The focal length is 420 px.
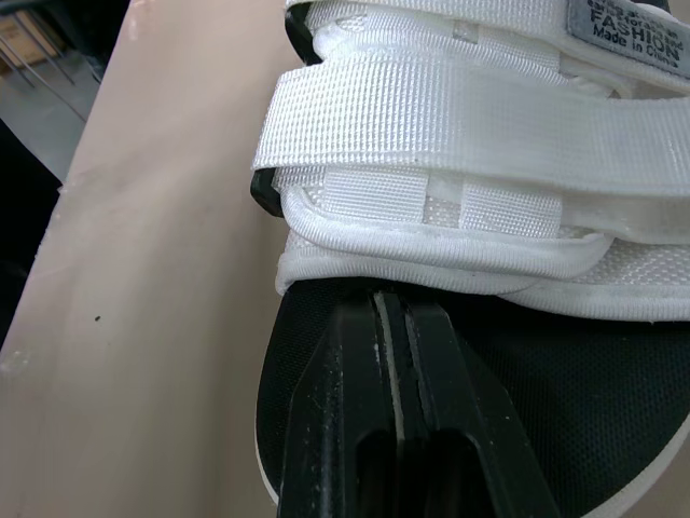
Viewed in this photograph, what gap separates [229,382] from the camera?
4.79 inches

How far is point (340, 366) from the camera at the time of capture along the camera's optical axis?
0.207 feet

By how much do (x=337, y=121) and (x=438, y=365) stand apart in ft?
0.16

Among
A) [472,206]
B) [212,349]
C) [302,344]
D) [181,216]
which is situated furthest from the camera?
[181,216]

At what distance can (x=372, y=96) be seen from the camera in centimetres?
8.0

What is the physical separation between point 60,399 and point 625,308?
163 mm

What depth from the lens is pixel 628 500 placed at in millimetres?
76

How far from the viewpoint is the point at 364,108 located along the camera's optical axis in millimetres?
79

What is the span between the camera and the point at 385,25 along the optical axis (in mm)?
92

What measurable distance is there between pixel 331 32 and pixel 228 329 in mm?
90

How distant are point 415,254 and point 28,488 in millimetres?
132

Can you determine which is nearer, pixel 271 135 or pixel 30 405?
pixel 271 135

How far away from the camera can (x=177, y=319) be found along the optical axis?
142 mm

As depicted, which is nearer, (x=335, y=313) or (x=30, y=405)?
(x=335, y=313)

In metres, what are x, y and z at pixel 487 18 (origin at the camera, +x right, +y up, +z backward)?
(0.029, 0.051, -0.088)

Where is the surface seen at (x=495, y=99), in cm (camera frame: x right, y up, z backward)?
(2.9, 3.1, -8.2)

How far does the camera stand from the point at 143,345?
0.458ft

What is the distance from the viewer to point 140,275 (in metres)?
0.16

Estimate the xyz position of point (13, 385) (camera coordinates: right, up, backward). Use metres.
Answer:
(-0.118, -0.044, -0.145)

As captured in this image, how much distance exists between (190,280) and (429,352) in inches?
4.33

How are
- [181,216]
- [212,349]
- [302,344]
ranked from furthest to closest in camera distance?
[181,216], [212,349], [302,344]

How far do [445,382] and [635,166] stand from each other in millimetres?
58

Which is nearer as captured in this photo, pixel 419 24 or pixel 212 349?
pixel 419 24
